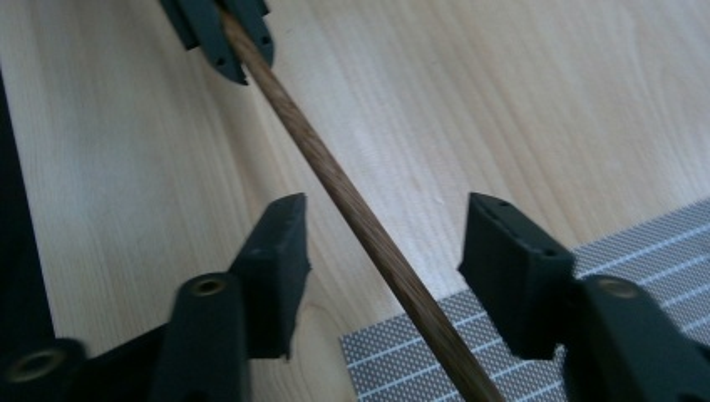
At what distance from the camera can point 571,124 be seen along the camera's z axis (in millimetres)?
193

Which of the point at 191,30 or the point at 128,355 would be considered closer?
the point at 128,355

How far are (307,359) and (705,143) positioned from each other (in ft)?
0.78

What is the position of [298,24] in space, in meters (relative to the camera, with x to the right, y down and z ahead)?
(-0.030, -0.094, 0.194)

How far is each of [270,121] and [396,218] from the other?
7.7cm

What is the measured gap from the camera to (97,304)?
15.0cm

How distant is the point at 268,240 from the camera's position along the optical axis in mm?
77

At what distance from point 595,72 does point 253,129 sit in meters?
0.19

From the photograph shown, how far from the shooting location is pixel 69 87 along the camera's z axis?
174mm

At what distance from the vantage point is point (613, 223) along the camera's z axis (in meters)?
0.18

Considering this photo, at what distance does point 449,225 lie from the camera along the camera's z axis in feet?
0.57

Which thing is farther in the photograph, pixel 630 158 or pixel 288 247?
pixel 630 158

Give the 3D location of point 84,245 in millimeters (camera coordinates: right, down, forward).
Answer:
(-116, 19, 156)

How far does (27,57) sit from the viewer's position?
0.578 ft

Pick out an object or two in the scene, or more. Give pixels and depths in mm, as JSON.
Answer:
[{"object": "thin brown wooden chopstick", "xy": [352, 208], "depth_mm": 108}]

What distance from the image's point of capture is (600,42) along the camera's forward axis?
8.21 inches

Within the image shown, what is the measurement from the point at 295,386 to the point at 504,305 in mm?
105

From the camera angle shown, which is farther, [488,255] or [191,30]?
[191,30]
